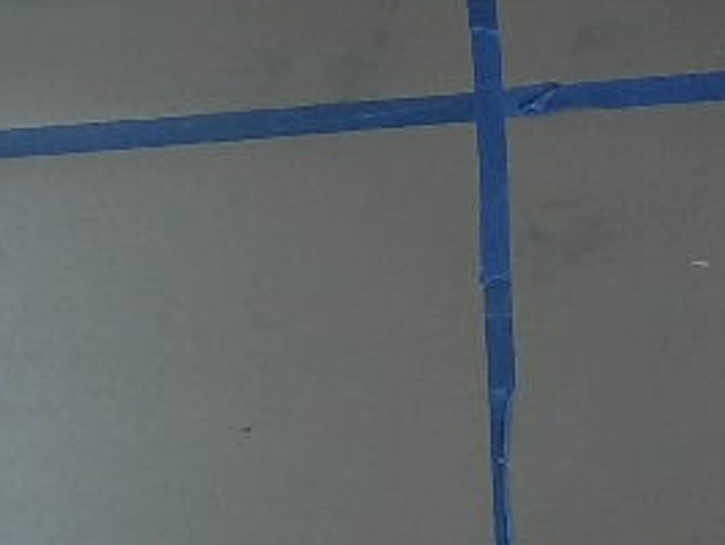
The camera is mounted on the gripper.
In this image, the depth of the point at (134, 173) is roughly 43.6 cm.
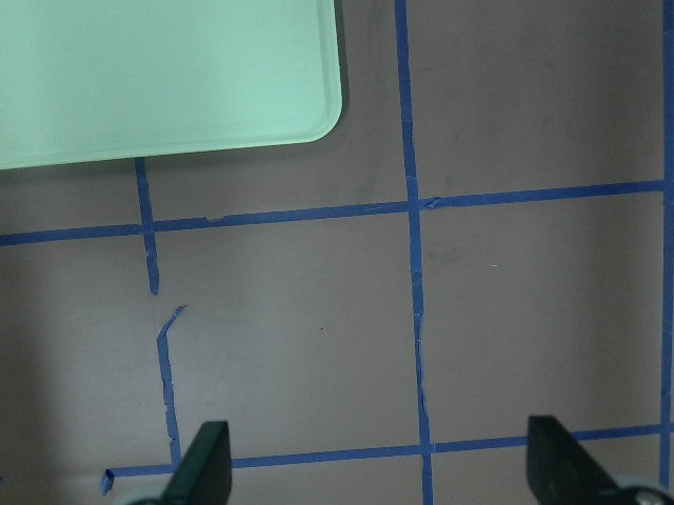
In this image, the depth of the point at (417, 274) is roughly 45.8 cm.
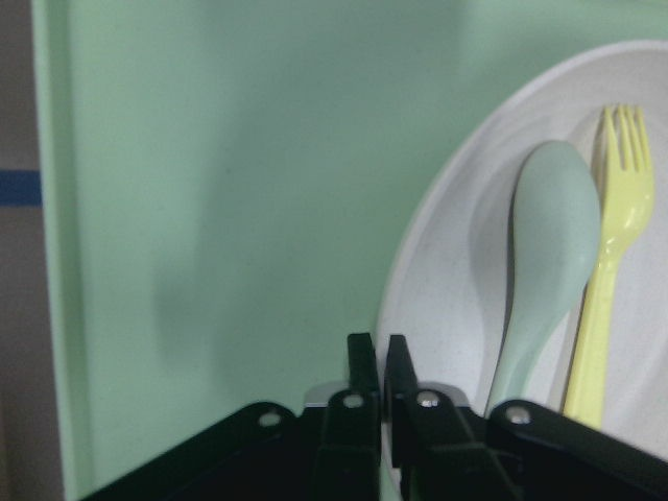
In this image, the depth of the point at (483, 28) is roughly 18.7 cm.
